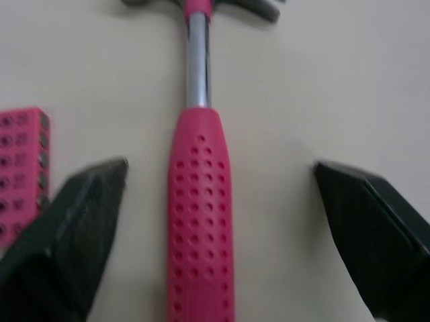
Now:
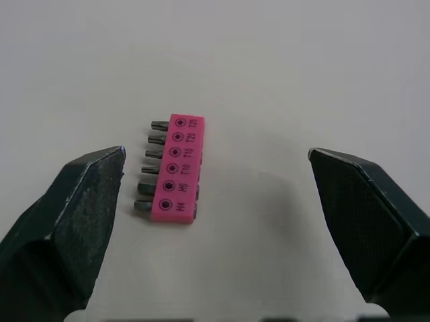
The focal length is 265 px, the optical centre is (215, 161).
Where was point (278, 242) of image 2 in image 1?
[163, 227]
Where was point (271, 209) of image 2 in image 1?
[154, 193]
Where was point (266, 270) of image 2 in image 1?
[154, 259]
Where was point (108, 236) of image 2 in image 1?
on the gripper
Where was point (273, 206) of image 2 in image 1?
[156, 189]
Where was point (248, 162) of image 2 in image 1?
[124, 145]
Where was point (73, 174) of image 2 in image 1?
on the gripper
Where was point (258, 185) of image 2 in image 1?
[138, 169]
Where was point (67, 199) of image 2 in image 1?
on the gripper
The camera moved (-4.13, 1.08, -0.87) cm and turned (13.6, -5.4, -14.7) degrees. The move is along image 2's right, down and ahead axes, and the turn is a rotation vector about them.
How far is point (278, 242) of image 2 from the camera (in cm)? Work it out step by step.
Match in image 1: (163, 227)
Lens distortion: small
Corrected for the turn = (163, 227) rotated by (-13.6, 5.4, 14.7) degrees = (161, 283)
Shift in x = 161 - 278 = -117 px
Pixels from centre = 161 - 215 = -54 px
Depth = (focal length × move right - pixels from centre × move ahead) / shift = (265 × (-4.13) - (-54) × (-0.87)) / (-117) = (-1094.45 - 46.98) / (-117) = -1141.43 / (-117) = 9.8 cm
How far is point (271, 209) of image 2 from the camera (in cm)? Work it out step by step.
Match in image 1: (154, 193)
Lens distortion: small
Corrected for the turn = (154, 193) rotated by (-13.6, 5.4, 14.7) degrees = (163, 244)
Shift in x = 163 - 271 = -108 px
Pixels from centre = 163 - 215 = -52 px
Depth = (focal length × move right - pixels from centre × move ahead) / shift = (265 × (-4.13) - (-52) × (-0.87)) / (-108) = (-1094.45 - 45.24) / (-108) = -1139.69 / (-108) = 10.6 cm
